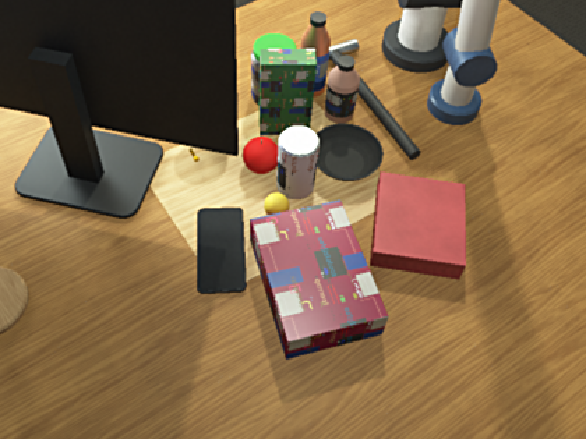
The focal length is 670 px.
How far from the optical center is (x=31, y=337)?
100.0 centimetres

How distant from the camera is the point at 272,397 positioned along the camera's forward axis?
967 millimetres

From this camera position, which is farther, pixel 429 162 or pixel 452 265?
pixel 429 162

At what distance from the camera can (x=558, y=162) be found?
4.087 ft

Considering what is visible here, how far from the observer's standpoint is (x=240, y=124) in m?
1.258

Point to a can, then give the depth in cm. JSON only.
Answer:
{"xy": [297, 162], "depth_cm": 107.7}

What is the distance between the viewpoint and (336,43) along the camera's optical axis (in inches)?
55.26

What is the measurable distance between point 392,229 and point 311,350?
0.779ft

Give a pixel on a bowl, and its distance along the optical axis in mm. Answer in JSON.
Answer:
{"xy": [348, 152], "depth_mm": 1226}

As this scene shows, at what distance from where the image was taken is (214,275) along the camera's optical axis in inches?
41.86

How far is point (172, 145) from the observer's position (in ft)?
4.008

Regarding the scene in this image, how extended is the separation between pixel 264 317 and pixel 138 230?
259 mm

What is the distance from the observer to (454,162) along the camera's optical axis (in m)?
1.233

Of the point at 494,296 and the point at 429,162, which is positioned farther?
the point at 429,162

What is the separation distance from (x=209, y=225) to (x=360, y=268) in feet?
0.870

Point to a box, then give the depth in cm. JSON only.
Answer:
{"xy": [419, 226], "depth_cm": 109.2}

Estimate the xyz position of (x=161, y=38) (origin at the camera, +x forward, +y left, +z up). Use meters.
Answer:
(0.883, 0.175, 0.241)

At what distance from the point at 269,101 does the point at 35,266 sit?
473 mm

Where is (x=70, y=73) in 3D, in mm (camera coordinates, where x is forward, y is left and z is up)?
(952, 318, 209)

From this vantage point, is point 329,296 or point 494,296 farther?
point 494,296
